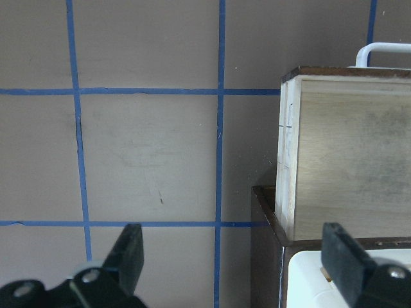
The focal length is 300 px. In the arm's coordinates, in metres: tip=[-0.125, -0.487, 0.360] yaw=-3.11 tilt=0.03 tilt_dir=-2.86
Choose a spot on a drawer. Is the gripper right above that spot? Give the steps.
Drawer: pixel (347, 160)
Going straight down, the gripper lands at: (216, 134)
Error right in the image ≈ 0.171 m
Error up in the image ≈ -0.020 m
Image right, in the arm's axes = (cos(yaw), sin(yaw)) = (cos(-3.11), sin(-3.11)) = (-1.000, -0.032)
Image up, in the arm's axes = (-sin(yaw), cos(yaw)) = (0.032, -1.000)
Move = error right × image right + error up × image up = 0.171 × (-1.000, -0.032) + (-0.020) × (0.032, -1.000) = (-0.172, 0.015) m
Target = tip + move = (-0.125, -0.487) + (-0.172, 0.015) = (-0.297, -0.472) m
Length of the move = √((-0.172)² + 0.015²) = 0.173 m
Lined up (within 0.02 m)? 0.173 ≥ 0.02, so no
